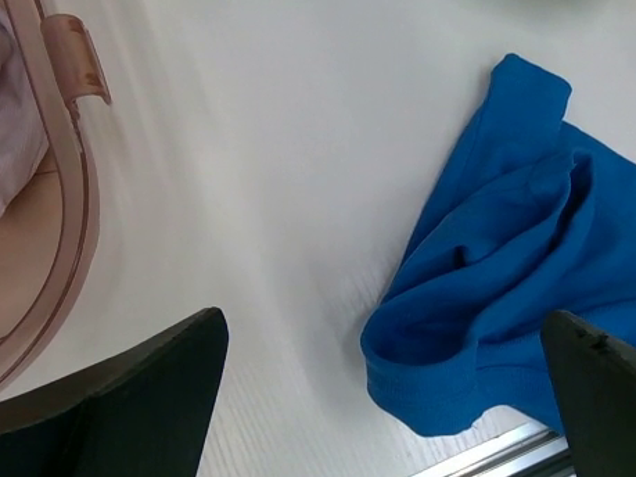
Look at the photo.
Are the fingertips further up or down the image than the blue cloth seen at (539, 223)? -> The fingertips are further down in the image.
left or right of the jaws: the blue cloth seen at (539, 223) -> Looks like right.
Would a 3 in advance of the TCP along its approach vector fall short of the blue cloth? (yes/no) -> Yes.
